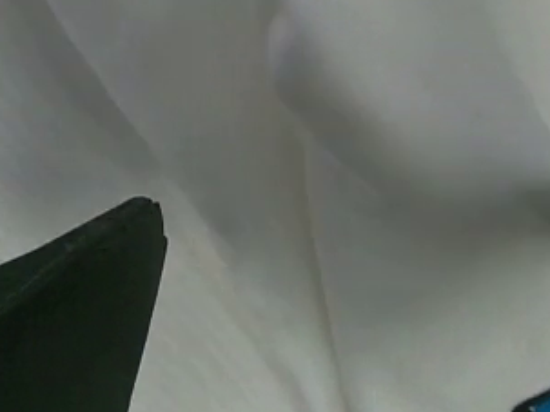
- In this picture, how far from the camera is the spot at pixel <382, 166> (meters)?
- 0.147 m
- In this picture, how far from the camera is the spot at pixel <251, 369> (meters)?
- 0.185 m
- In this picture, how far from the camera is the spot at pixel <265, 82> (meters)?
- 0.151 m
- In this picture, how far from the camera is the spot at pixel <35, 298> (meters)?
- 0.100 m
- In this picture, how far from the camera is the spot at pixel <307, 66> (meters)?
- 0.134 m
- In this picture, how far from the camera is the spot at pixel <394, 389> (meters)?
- 0.177 m
